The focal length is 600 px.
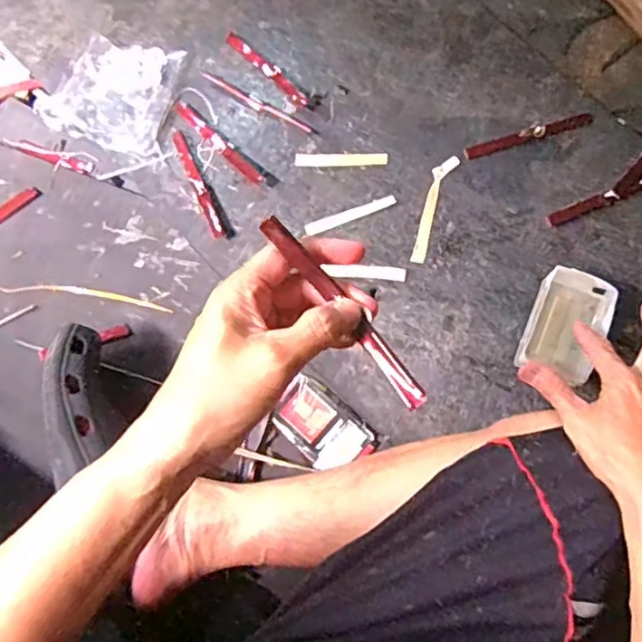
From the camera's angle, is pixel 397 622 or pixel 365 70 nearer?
pixel 397 622

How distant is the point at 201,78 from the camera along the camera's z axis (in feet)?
2.287

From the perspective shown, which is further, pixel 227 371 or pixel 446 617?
pixel 446 617

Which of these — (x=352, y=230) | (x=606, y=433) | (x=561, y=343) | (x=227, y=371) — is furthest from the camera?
(x=352, y=230)

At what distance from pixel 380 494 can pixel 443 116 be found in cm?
40.9

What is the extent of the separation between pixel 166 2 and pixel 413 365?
52.8 cm

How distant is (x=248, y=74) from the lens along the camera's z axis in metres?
0.689

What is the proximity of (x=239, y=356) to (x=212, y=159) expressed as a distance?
408 millimetres

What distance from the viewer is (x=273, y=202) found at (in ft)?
2.129

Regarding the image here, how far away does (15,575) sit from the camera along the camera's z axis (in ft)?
1.022

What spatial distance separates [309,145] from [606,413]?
0.409 meters

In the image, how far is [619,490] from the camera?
41.5cm

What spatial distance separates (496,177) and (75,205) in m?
0.454

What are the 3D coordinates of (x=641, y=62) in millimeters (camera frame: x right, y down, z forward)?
(370, -298, 656)

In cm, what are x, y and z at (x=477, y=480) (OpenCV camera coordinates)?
(12.6, 12.7, 48.2)

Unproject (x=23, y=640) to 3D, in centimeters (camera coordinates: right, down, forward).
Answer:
(-14.2, 15.4, 31.1)

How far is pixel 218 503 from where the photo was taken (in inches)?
22.42

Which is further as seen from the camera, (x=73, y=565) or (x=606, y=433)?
(x=606, y=433)

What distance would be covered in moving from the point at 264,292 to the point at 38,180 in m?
0.445

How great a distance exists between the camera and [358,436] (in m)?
0.614

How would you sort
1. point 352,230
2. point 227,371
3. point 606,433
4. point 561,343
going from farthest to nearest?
point 352,230
point 561,343
point 606,433
point 227,371

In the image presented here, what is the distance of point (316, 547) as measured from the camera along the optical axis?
1.765 feet

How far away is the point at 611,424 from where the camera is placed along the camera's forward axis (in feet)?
1.431
